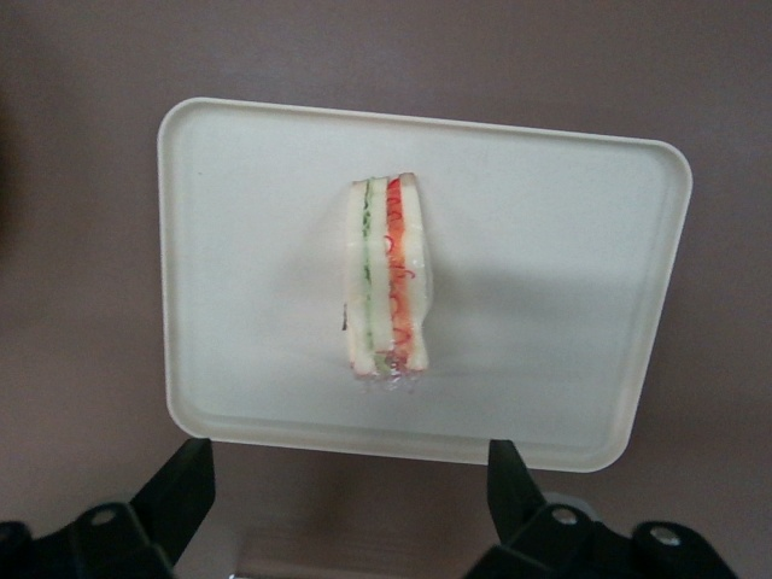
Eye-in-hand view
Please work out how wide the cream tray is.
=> 10.6 inches.
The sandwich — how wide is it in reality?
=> 2.3 inches.
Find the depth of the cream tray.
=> 14.1 inches.
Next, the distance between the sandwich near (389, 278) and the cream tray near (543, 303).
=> 5.0 inches.
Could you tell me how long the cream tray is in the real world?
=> 15.0 inches.
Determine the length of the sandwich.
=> 5.5 inches.
